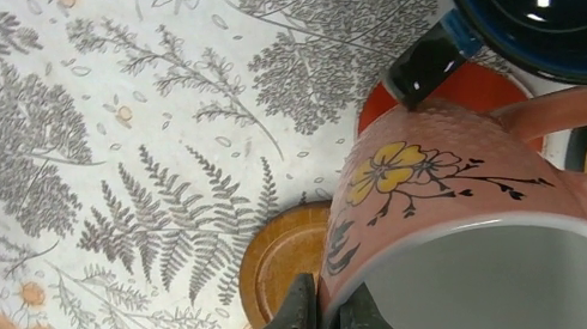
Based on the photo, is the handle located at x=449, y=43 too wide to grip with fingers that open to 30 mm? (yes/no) no
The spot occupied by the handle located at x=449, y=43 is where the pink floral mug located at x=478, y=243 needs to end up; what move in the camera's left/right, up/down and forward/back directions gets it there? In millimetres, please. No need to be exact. 16 to the left, 59 up, 27 back
